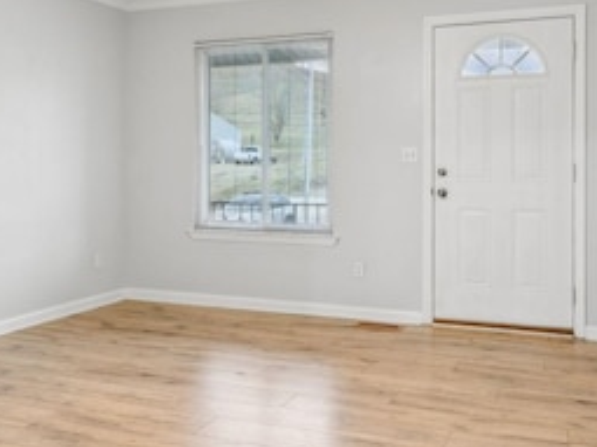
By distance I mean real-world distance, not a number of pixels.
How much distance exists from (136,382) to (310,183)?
2151 millimetres

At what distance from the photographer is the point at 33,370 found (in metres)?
3.76

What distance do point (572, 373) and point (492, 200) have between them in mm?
1319

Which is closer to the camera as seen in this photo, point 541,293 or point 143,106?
point 541,293

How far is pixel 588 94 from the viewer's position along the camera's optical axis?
13.6 ft

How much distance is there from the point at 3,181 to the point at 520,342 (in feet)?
11.9

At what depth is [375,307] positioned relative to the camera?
15.9ft

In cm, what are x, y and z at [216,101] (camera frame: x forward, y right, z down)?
(538, -67, -103)

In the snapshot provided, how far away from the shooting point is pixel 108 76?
5.37 meters

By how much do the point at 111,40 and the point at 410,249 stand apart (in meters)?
2.99

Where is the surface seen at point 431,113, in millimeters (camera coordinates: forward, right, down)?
(4570, 965, -800)

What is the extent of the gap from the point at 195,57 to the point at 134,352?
2.47 metres

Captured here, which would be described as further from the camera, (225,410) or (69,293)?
(69,293)

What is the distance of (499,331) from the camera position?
4480 mm

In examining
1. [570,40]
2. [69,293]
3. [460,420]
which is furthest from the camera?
[69,293]

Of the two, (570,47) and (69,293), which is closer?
(570,47)

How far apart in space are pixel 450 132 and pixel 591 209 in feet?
3.49

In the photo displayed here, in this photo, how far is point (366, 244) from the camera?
15.9ft

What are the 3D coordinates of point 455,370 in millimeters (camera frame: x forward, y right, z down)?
(3678, 888, 815)

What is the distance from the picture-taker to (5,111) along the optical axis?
4.47 meters

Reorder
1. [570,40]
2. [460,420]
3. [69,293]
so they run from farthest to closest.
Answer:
1. [69,293]
2. [570,40]
3. [460,420]

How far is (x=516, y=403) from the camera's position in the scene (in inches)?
124

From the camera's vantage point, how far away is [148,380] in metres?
3.57
